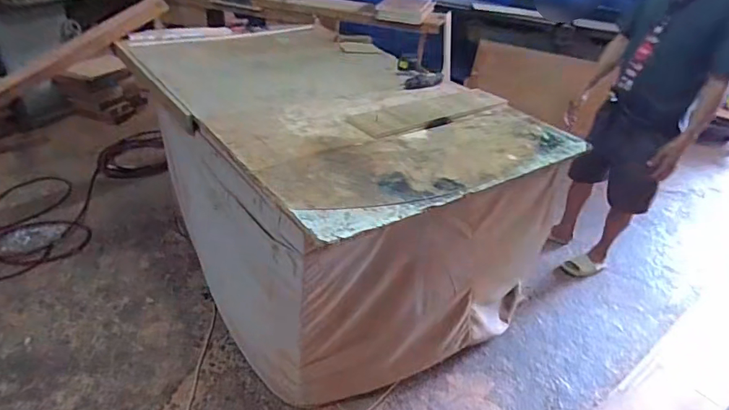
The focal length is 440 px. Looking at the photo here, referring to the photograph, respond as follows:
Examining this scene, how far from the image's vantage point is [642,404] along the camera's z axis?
4.221ft

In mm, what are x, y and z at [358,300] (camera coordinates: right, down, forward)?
(-20, 287, 1301)

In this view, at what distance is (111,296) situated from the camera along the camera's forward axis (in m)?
1.738

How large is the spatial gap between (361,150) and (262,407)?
91.7 cm

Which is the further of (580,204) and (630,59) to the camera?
(580,204)

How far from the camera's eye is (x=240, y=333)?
156.7 cm

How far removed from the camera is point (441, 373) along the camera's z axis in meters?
1.609

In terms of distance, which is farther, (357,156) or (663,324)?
(663,324)

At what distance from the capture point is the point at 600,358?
1.752 meters

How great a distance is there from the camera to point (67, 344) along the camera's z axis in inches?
61.39

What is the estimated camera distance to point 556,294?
205.1cm

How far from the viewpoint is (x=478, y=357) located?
5.551 ft

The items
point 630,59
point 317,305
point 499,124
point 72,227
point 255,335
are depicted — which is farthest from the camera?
point 72,227

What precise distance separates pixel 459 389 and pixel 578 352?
1.879 ft

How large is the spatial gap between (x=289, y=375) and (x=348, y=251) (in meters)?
0.481

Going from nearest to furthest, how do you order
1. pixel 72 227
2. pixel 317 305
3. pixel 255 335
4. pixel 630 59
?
pixel 317 305
pixel 255 335
pixel 630 59
pixel 72 227

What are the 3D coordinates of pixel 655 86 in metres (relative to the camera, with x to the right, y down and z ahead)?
(1.164, -0.473, 1.795)

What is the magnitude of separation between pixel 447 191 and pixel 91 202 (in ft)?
6.269

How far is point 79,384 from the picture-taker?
1.416 metres

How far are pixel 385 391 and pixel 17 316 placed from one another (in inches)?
55.02

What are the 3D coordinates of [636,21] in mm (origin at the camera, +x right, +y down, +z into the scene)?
(1073, -720, 1778)

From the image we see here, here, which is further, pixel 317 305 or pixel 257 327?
pixel 257 327

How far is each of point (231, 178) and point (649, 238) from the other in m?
2.297
